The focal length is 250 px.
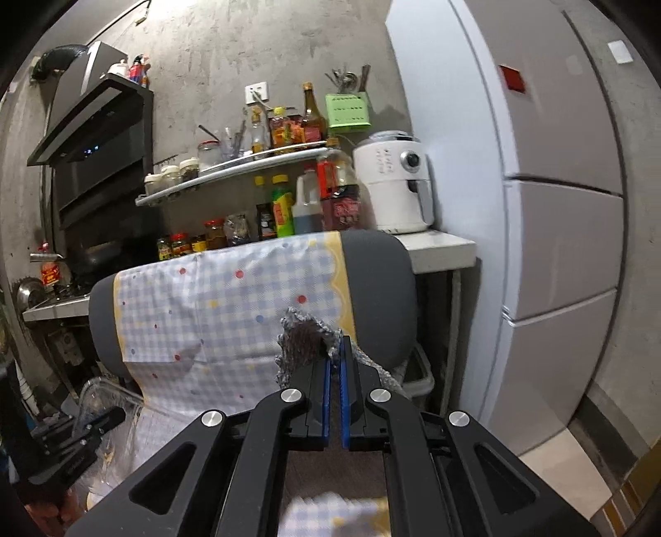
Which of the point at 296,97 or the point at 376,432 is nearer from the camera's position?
the point at 376,432

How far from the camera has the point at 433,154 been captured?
2.188 feet

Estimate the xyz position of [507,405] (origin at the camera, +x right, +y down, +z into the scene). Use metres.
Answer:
(0.432, 0.306, 0.467)

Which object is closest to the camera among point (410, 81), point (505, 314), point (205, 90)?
point (505, 314)

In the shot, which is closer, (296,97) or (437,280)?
(437,280)

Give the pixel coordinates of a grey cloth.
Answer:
[304, 337]

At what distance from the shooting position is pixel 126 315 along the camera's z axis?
18.62 inches

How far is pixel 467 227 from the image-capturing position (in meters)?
0.560

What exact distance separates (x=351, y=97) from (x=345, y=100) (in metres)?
0.023

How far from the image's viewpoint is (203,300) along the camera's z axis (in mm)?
449

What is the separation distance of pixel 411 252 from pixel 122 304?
2.282 ft

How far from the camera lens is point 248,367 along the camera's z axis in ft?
1.482

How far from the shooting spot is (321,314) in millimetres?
453

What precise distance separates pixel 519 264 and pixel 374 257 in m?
0.275

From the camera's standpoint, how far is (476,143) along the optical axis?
424 mm

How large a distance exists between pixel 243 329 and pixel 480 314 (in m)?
0.534

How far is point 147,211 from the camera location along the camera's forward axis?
852 millimetres

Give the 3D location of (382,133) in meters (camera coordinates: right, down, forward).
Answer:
(0.143, -0.429, 0.641)
